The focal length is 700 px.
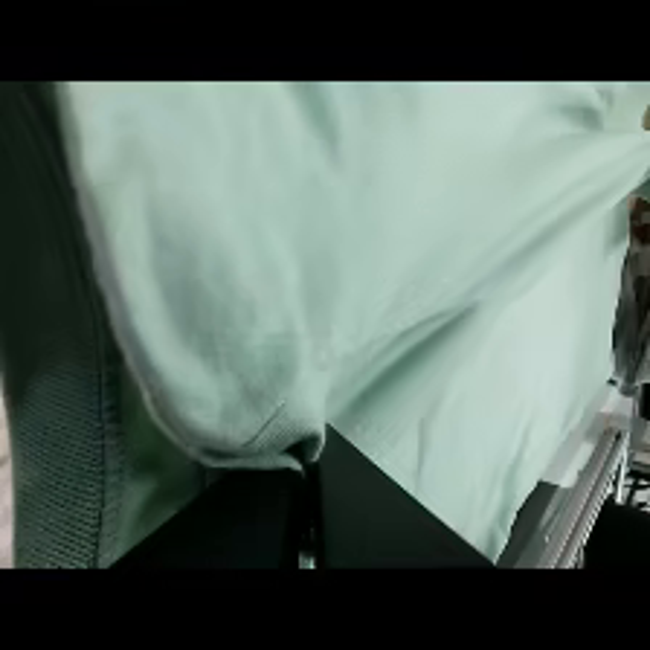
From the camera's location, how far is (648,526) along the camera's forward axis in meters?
0.739
